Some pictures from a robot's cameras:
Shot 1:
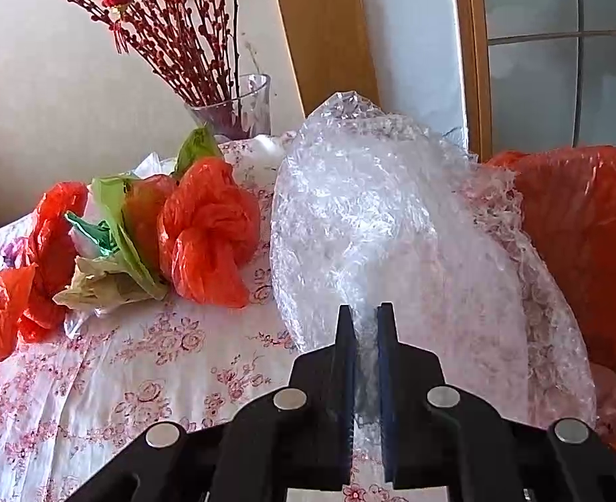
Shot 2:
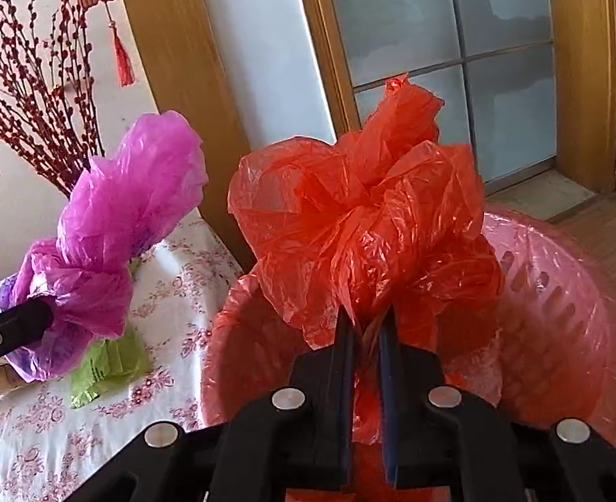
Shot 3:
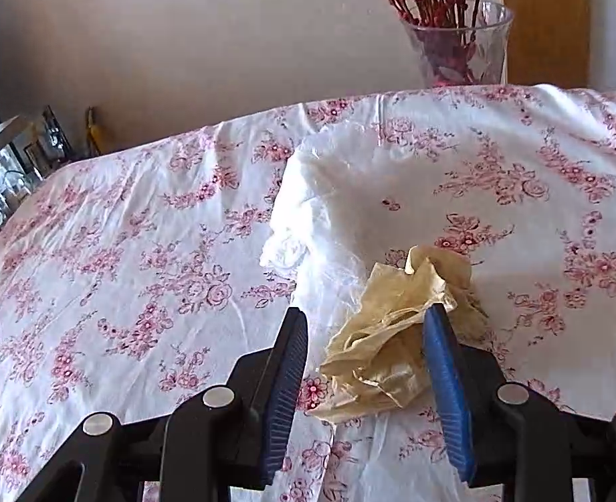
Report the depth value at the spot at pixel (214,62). 80.0cm
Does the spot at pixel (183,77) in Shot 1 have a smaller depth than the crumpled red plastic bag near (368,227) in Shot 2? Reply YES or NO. NO
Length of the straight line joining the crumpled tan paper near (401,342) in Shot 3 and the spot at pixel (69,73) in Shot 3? 112.1cm
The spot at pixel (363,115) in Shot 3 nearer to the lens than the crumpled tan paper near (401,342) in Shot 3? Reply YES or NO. NO
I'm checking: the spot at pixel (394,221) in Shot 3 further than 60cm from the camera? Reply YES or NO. NO
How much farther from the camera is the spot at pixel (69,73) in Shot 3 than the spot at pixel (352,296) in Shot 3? 69.7cm
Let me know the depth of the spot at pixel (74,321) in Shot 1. 29.1cm
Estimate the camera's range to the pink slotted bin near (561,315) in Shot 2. 27.1cm
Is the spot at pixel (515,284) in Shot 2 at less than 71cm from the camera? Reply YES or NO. YES
